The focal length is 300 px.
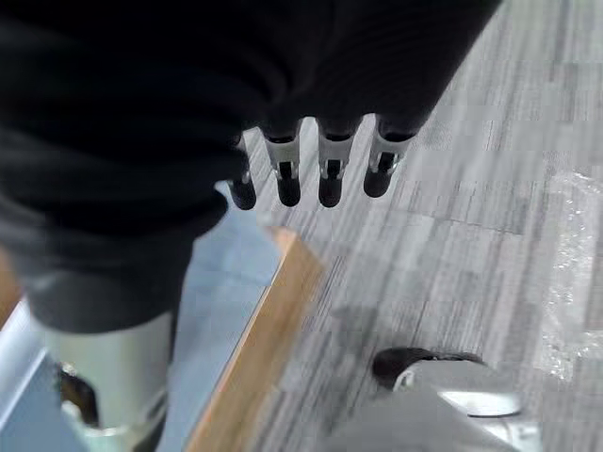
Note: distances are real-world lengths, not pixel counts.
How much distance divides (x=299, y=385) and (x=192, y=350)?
0.285m

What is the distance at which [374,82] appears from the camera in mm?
81

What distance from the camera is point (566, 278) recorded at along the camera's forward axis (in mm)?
469

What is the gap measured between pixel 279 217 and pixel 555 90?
1.999ft

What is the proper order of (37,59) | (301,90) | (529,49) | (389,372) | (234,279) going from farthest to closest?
1. (529,49)
2. (389,372)
3. (234,279)
4. (301,90)
5. (37,59)

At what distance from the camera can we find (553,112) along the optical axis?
0.562 m

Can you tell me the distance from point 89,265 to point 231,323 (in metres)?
0.378

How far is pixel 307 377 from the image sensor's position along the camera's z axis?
1.908 feet

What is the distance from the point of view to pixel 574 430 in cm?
41.6

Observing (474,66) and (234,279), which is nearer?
(234,279)

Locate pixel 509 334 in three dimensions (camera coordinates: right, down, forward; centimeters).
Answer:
(35.5, 14.8, 47.4)

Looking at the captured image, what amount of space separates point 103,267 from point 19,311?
8.00 inches

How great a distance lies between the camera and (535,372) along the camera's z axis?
44.8cm

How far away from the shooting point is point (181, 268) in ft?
0.277

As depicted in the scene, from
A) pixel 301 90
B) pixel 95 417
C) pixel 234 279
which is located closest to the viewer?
pixel 301 90

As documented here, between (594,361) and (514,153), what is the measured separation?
1.221 feet

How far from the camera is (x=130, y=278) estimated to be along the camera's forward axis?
0.231 ft

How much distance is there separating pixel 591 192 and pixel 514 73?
11.49 inches

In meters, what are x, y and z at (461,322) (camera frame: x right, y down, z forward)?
(0.296, 0.137, 0.505)

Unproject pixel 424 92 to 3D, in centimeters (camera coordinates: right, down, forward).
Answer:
(4.1, -4.4, 8.9)

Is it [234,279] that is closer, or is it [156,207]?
[156,207]

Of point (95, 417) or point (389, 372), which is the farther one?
point (389, 372)

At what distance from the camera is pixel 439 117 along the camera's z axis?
648 mm
